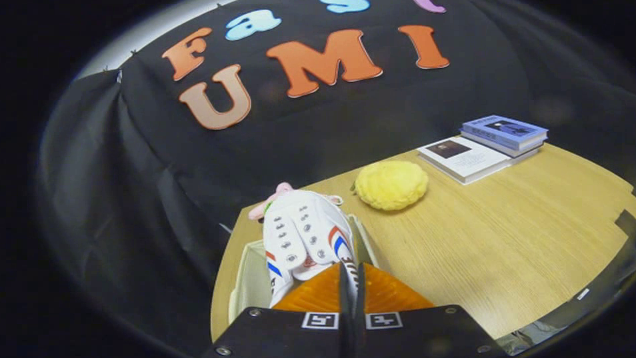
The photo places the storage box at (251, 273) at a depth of 28 cm.
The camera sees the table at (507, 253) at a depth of 24 cm.
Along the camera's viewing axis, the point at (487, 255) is 26 cm out.
